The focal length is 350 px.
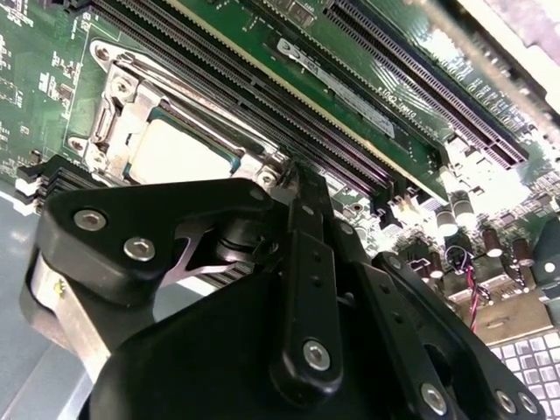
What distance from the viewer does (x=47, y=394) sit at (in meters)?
0.17

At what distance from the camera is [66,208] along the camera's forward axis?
0.245ft

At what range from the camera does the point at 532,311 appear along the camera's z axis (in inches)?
6.12

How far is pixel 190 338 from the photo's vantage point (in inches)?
2.53

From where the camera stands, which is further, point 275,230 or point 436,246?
point 436,246

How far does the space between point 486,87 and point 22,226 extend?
23.9cm

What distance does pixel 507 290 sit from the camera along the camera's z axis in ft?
0.54

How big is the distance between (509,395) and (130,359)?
0.09 metres

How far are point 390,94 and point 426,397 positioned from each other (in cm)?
9.9

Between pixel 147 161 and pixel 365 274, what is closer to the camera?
pixel 365 274

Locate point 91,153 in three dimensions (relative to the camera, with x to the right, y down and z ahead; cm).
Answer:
(-9.0, -2.6, 16.5)

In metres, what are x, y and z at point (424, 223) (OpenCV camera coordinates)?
(0.070, 0.008, 0.167)

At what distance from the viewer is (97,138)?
0.16 metres

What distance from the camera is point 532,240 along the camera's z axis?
16.1 centimetres

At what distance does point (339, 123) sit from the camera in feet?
0.33

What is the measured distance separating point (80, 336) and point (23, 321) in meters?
0.14

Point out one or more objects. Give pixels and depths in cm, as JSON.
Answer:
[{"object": "cpu", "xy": [179, 153], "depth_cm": 15.2}]

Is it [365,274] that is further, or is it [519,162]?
[519,162]
